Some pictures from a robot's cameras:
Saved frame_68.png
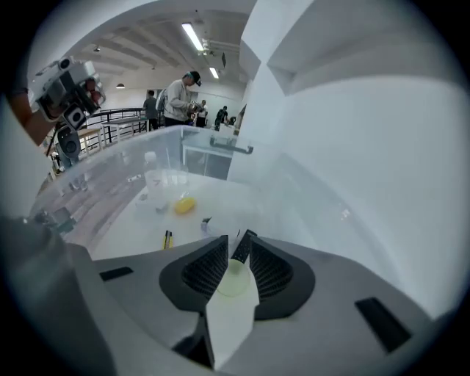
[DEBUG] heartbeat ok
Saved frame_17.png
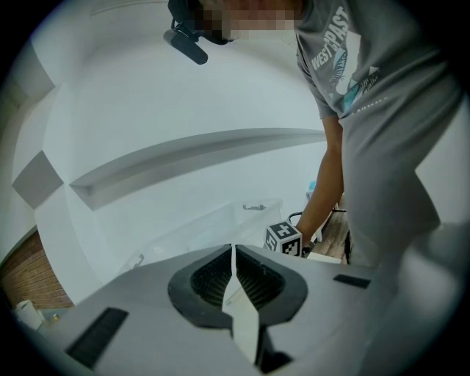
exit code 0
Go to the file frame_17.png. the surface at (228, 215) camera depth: 761 millimeters
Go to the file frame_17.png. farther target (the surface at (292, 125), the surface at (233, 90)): the surface at (292, 125)
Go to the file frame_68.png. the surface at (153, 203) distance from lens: 356 millimeters
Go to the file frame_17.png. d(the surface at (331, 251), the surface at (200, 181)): 1638 millimeters
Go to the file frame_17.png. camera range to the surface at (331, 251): 984 millimeters
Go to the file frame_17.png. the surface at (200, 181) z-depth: 692 millimeters
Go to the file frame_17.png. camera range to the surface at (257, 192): 879 millimeters
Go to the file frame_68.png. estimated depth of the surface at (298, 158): 366 millimeters
